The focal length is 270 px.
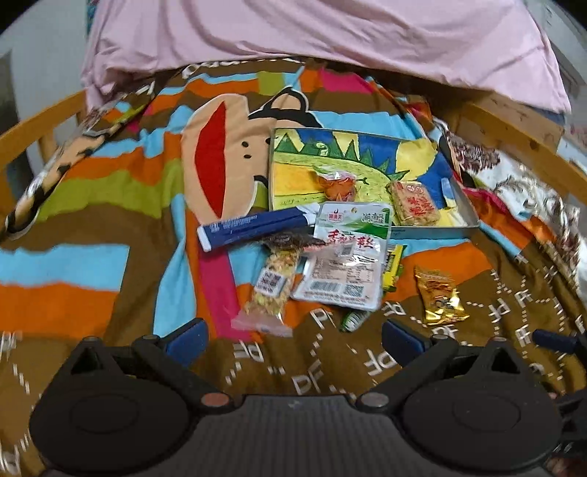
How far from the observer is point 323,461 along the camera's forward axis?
0.040m

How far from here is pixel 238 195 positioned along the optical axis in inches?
15.76

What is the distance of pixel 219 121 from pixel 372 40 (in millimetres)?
470

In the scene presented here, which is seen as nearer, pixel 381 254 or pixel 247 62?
pixel 381 254

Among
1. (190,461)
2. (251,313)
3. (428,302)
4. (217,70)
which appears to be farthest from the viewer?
(217,70)

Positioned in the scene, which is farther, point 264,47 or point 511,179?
point 264,47

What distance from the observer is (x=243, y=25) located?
20.60 inches

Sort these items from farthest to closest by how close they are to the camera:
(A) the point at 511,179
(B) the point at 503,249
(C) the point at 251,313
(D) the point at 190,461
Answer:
(A) the point at 511,179 > (B) the point at 503,249 > (C) the point at 251,313 > (D) the point at 190,461

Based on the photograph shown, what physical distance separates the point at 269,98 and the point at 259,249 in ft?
1.188

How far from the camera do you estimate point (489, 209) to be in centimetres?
41.8

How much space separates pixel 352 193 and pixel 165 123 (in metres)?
0.357

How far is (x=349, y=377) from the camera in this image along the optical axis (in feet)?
0.675

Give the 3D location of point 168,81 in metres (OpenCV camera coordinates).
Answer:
(-0.335, -0.458, 0.554)

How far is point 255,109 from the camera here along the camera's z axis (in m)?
0.487

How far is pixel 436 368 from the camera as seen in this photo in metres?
0.071

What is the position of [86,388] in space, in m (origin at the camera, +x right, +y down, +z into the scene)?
(-0.057, 0.037, 0.051)

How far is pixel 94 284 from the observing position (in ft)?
0.706

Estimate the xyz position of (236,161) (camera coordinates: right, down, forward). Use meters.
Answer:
(-0.102, -0.160, 0.444)

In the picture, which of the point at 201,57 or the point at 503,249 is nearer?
the point at 503,249

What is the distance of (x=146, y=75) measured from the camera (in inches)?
22.29

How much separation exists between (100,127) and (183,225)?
39.6cm

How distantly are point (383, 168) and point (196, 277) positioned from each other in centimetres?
41.5

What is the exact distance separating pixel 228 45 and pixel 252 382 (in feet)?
2.417
